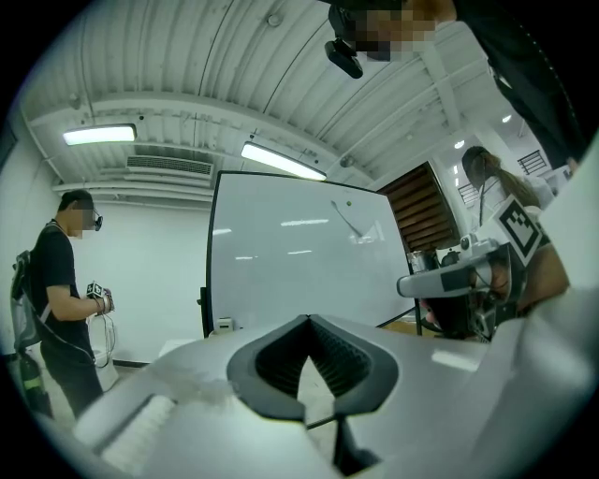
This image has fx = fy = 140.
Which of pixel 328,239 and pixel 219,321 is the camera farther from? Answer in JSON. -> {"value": "pixel 328,239"}
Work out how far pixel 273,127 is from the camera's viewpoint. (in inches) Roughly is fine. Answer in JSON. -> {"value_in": 51}
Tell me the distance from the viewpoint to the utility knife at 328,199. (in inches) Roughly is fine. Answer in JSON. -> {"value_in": null}
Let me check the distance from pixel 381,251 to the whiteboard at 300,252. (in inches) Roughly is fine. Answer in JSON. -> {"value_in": 21}
